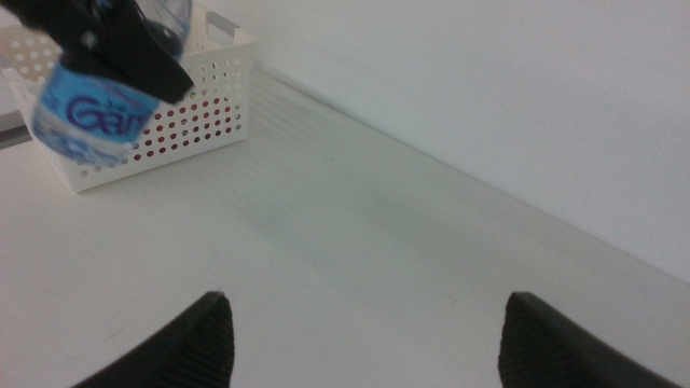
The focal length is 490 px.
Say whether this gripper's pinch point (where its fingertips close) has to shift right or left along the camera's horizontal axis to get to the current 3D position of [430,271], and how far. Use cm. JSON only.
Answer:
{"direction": "right", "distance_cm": 8.6}

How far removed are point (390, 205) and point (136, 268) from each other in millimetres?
302

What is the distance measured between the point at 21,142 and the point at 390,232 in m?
0.517

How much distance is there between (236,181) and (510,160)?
14.09 inches

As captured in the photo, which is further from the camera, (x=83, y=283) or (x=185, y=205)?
(x=185, y=205)

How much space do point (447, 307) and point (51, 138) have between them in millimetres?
373

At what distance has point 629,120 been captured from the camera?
0.517 meters

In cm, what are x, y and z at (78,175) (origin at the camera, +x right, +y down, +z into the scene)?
(-30.9, -2.1, 56.8)

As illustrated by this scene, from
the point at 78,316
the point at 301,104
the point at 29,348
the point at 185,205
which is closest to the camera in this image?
the point at 29,348

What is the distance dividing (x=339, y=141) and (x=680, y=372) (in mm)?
492

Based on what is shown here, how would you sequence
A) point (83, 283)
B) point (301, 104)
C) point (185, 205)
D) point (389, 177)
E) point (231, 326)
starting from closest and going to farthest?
point (231, 326), point (83, 283), point (185, 205), point (389, 177), point (301, 104)

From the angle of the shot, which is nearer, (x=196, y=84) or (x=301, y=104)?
(x=196, y=84)

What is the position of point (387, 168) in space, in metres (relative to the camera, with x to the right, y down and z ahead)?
(0.060, -0.034, 0.685)

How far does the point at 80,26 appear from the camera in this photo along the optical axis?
10.46 inches

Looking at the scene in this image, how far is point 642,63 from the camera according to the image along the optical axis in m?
0.487

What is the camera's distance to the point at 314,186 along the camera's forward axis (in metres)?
0.638

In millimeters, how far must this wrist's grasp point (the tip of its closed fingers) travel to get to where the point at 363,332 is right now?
355

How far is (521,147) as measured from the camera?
0.617 metres

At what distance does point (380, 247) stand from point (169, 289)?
0.227 m

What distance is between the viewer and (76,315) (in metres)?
0.453

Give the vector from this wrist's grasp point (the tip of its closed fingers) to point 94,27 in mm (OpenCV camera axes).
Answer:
(-144, -122, 150)

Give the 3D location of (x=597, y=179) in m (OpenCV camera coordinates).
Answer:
(0.293, -0.016, 0.569)

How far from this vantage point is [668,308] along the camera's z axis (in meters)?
0.511

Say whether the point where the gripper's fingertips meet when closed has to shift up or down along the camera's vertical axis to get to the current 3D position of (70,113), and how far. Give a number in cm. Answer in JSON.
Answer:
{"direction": "up", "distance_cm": 8.1}

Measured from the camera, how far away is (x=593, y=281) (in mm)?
537

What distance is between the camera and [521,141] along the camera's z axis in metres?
0.614

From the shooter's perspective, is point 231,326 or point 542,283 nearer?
point 231,326
